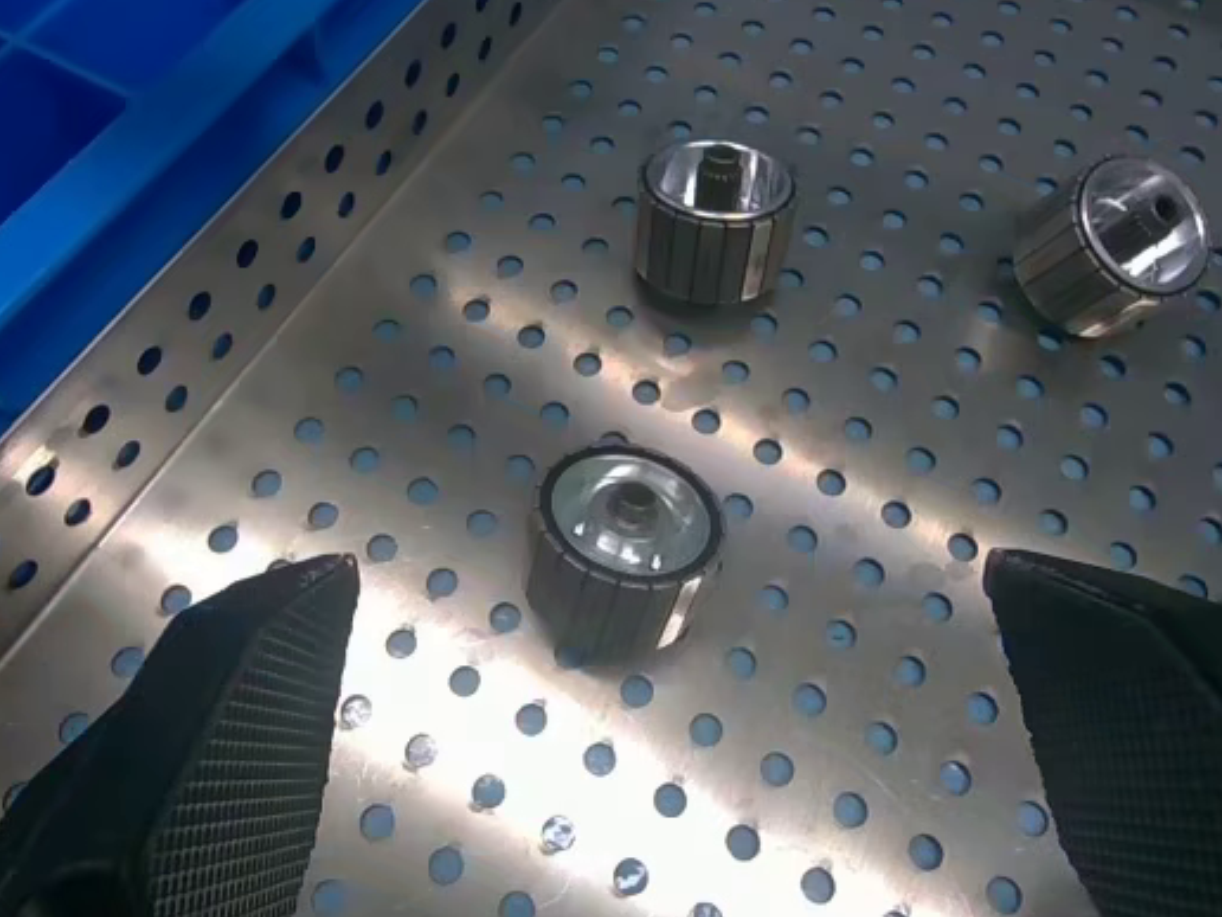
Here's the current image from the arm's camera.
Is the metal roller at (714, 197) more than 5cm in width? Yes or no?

no

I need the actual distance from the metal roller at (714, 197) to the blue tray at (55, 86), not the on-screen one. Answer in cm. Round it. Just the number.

16

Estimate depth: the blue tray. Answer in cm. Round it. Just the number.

22

